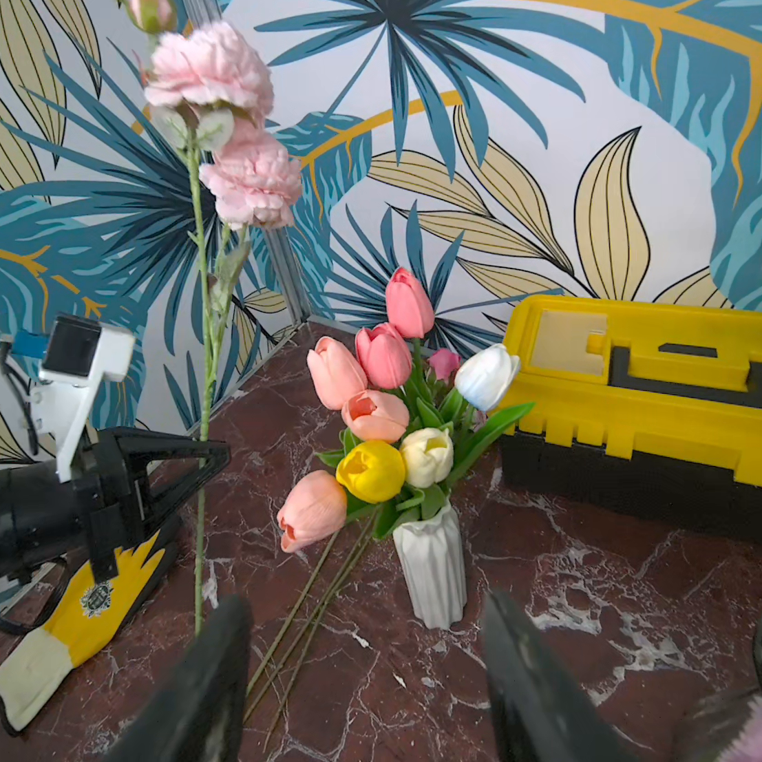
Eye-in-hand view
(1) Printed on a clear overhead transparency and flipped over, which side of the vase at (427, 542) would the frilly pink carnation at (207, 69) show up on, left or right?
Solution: right
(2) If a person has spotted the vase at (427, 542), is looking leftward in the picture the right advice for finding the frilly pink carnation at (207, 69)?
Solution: yes
